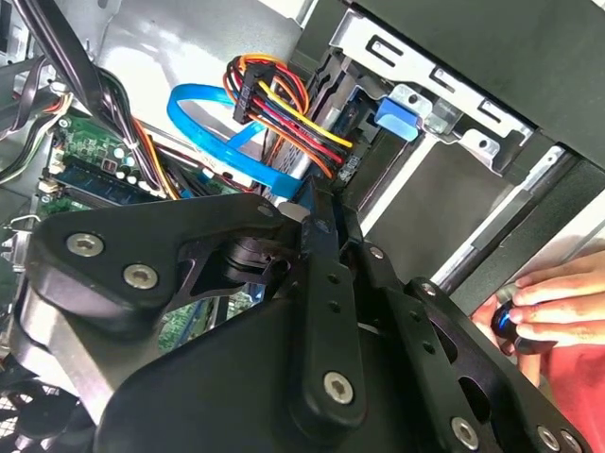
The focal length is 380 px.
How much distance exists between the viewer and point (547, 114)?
0.129 metres

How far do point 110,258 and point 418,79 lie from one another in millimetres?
109

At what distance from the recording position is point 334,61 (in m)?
0.200

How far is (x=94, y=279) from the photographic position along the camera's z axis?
65 mm

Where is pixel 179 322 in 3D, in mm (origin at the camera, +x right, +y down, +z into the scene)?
(-127, 102, 392)

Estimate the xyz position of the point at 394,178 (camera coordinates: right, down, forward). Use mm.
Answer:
(40, -20, 161)

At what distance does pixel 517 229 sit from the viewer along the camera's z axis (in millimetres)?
154

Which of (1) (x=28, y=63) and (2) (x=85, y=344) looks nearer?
(2) (x=85, y=344)

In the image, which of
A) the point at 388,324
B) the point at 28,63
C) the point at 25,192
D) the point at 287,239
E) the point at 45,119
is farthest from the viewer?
the point at 25,192

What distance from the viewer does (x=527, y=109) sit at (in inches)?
5.03

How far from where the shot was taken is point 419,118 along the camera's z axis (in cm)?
14.4

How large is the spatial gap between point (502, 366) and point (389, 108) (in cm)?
9.4

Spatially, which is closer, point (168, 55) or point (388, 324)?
point (388, 324)

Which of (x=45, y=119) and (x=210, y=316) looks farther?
(x=210, y=316)

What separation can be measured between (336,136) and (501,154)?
6.6 cm

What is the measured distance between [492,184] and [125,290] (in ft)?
0.537

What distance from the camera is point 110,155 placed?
292 mm

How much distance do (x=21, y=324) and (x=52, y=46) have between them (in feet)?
0.430

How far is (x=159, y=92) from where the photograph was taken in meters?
0.287

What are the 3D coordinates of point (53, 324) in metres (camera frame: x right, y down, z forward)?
(-0.045, 0.018, 0.068)

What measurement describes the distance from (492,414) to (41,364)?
100mm

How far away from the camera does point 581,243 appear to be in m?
0.383

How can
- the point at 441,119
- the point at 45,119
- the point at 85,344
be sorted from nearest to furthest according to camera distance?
the point at 85,344 < the point at 441,119 < the point at 45,119
